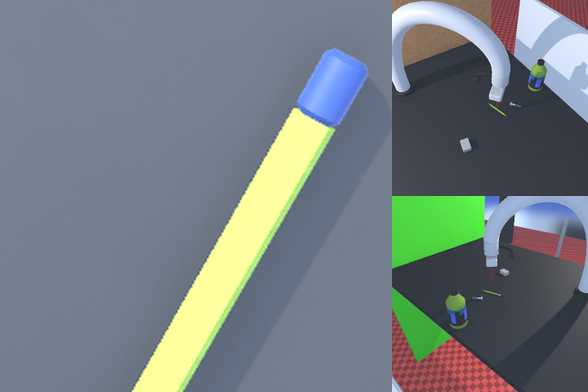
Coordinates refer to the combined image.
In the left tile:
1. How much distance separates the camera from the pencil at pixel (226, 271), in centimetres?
19 centimetres
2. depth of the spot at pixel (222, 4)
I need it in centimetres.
18 centimetres
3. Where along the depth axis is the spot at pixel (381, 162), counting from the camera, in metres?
0.19 metres
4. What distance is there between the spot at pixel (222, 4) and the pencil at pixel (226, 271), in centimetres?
4 centimetres
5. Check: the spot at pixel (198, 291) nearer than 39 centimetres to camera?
yes
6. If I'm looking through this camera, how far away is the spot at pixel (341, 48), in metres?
0.19 metres
